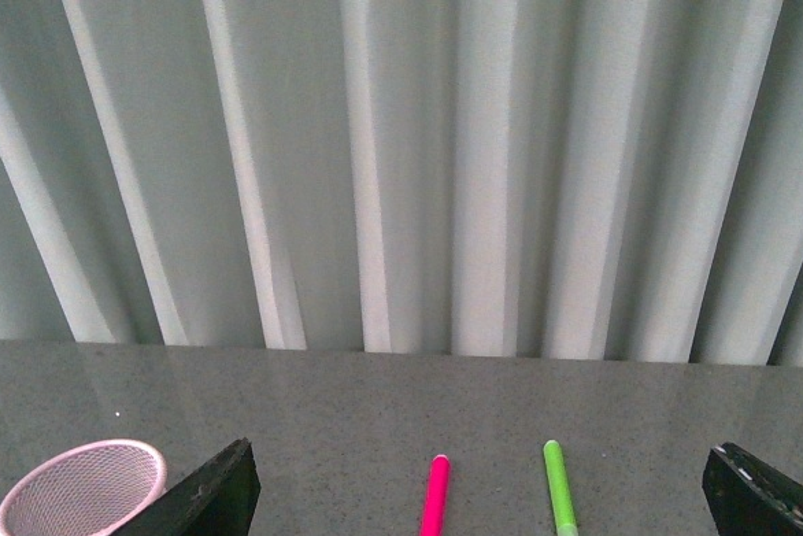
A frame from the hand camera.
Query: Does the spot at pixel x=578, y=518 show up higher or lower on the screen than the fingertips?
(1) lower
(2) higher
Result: (1) lower
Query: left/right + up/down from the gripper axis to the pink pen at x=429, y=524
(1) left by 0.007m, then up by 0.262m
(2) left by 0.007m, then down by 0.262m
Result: (2) left by 0.007m, then down by 0.262m
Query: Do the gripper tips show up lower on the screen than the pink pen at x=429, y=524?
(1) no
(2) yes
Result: (1) no
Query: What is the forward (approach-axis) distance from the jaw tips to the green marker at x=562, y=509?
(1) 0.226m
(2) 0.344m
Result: (1) 0.226m
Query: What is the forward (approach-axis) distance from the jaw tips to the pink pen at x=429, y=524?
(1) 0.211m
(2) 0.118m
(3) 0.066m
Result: (1) 0.211m
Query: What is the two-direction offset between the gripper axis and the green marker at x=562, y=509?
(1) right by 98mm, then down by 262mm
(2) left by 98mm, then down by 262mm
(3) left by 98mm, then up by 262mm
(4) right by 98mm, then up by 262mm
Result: (1) right by 98mm, then down by 262mm
